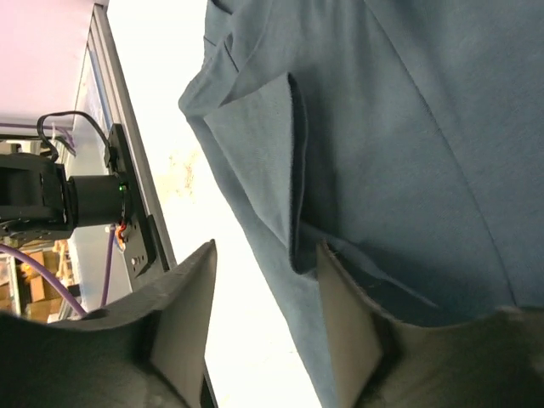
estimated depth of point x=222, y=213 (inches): 10.4
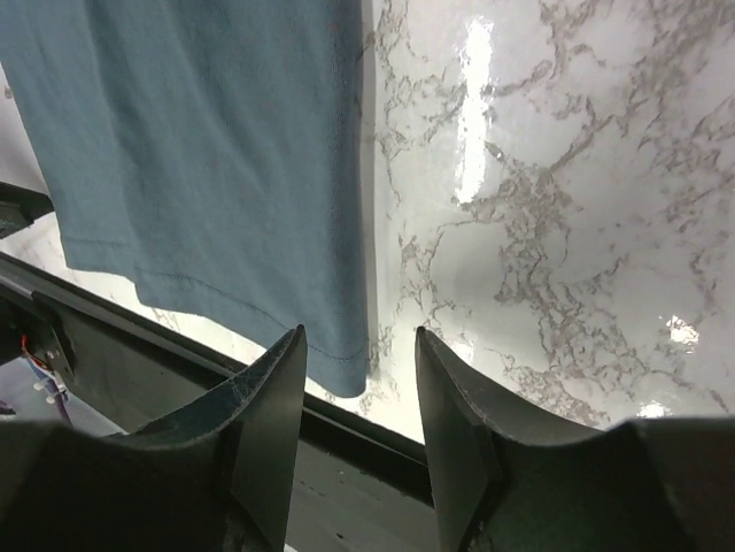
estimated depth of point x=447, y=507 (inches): 3.7
